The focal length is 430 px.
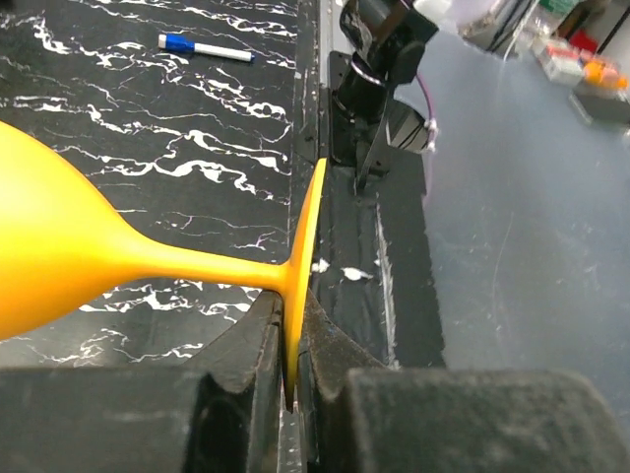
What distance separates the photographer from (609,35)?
8.509 ft

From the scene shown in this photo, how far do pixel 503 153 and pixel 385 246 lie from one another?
0.266 meters

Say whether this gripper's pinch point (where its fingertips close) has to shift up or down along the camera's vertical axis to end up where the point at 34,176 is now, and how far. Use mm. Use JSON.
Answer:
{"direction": "up", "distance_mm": 36}

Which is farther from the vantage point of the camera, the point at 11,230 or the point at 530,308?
the point at 530,308

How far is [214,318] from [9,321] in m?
0.224

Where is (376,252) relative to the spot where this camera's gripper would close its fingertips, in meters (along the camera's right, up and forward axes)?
(0.070, 0.003, 0.274)

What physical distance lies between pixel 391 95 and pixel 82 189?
40.5cm

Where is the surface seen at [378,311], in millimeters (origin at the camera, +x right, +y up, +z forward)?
(57, -68, 387)

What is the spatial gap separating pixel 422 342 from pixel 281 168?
219mm

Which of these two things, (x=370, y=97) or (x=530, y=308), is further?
(x=370, y=97)

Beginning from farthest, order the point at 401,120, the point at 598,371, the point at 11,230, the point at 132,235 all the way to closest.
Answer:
the point at 401,120
the point at 598,371
the point at 132,235
the point at 11,230

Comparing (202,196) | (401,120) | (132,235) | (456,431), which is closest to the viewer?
(456,431)

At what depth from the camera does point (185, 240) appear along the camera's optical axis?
0.363 meters

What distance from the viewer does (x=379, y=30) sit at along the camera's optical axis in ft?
1.322

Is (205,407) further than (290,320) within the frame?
No

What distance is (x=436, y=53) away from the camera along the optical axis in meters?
0.666

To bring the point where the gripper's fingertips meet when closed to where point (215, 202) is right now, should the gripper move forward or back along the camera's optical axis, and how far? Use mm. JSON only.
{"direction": "forward", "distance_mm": 245}

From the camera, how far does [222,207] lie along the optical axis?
39.4 centimetres

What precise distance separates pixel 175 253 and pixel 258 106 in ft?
1.264

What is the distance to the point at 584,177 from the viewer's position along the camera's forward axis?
1.993 ft

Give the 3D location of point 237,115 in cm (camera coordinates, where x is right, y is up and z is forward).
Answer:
(-8.5, 13.2, 46.3)

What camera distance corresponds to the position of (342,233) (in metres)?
0.423

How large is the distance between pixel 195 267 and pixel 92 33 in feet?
1.518

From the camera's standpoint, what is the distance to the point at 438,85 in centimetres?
61.9

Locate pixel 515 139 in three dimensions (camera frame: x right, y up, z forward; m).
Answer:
(0.279, 0.135, 0.605)

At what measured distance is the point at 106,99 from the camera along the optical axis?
0.419 m

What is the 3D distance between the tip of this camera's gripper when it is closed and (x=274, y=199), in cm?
27.6
